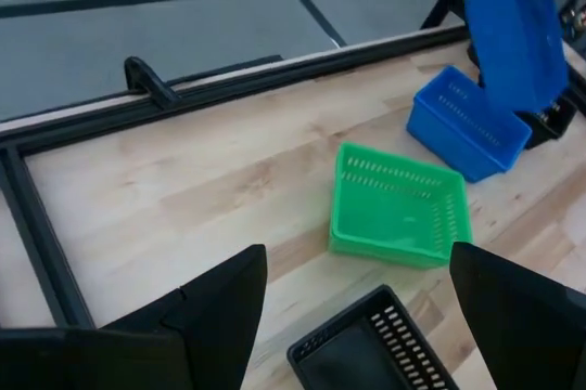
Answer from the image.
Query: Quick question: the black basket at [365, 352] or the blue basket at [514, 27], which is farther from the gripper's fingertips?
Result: the blue basket
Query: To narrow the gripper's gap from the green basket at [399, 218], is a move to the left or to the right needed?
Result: right
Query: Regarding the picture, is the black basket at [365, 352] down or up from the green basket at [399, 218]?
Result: down
